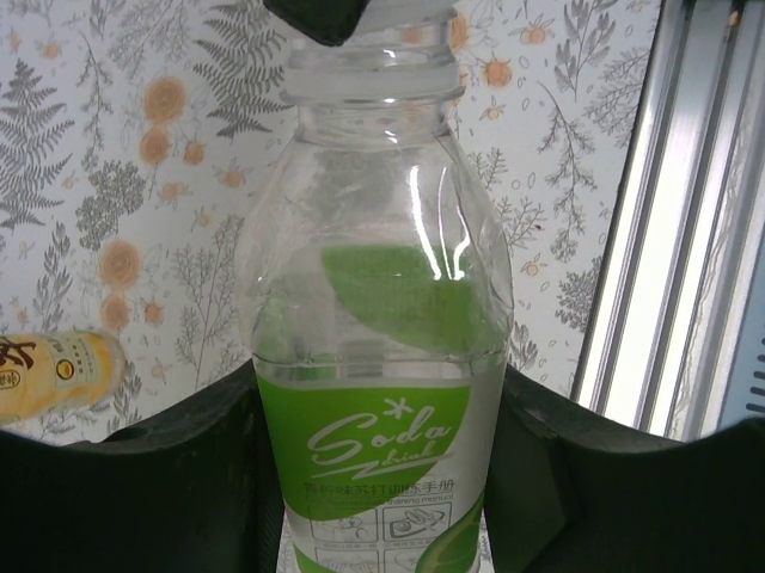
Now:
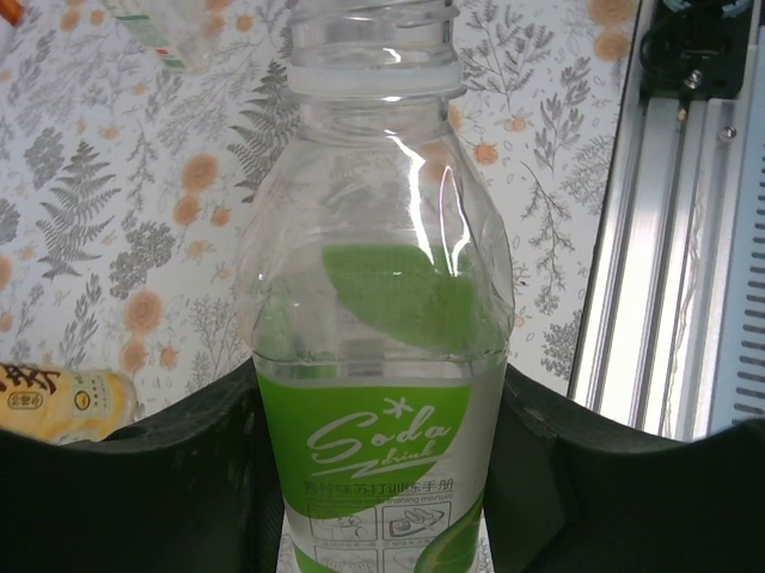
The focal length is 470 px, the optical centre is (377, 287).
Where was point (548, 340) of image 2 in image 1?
[563, 290]
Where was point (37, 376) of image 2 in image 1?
[10, 352]
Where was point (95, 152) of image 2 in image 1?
[36, 75]
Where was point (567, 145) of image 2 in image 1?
[593, 60]
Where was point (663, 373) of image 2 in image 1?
[686, 324]
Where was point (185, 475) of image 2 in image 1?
on the gripper
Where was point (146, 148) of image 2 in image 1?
[97, 70]
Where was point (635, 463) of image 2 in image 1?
on the gripper
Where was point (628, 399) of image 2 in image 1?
[646, 350]
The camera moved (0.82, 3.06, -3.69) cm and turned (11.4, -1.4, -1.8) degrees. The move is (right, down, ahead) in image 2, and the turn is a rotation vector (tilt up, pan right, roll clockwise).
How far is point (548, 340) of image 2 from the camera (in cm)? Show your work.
Match in image 1: (563, 290)
Lens distortion: small
With the camera's turn undone = (563, 290) rotated by (-11.4, 1.4, 1.8) degrees = (579, 392)
Shift in y = 392 − 340 = 52 px
Pixels from centre = 392 − 287 = 105 px
Depth = (focal length × move down − pixels from centre × move ahead) / shift = (470 × 3.06 − 105 × (-3.69)) / 52 = (1438.2 − (-387.45)) / 52 = 1825.65 / 52 = 35.1 cm
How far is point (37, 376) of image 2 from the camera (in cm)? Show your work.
Match in image 1: (10, 352)
Lens distortion: small
With the camera's turn undone = (10, 352) rotated by (-11.4, 1.4, 1.8) degrees = (8, 437)
Shift in y = 437 − 376 = 61 px
Pixels from centre = 437 − 287 = 150 px
Depth = (focal length × move down − pixels from centre × move ahead) / shift = (470 × 3.06 − 150 × (-3.69)) / 61 = (1438.2 − (-553.5)) / 61 = 1991.7 / 61 = 32.7 cm
